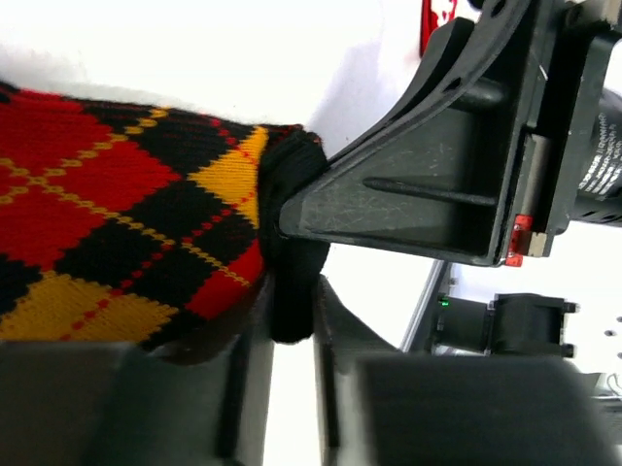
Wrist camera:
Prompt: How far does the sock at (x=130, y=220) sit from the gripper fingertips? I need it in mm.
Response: 70

